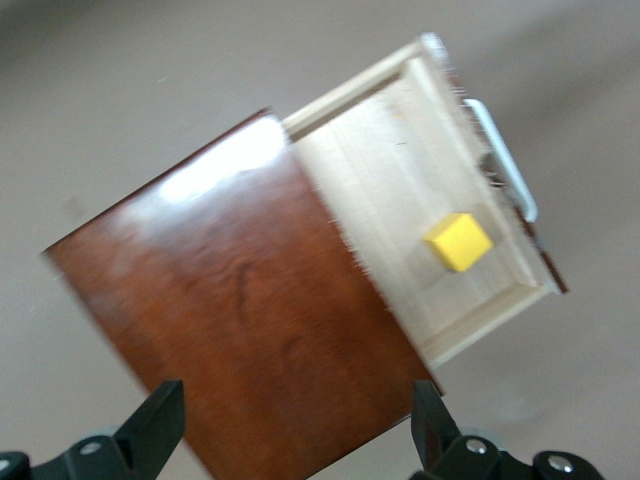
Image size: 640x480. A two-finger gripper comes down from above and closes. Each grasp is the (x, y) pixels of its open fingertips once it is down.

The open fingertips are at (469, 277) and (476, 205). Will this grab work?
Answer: No

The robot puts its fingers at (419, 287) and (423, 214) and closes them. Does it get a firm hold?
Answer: No

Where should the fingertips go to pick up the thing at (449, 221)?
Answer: [[444, 276], [451, 203]]

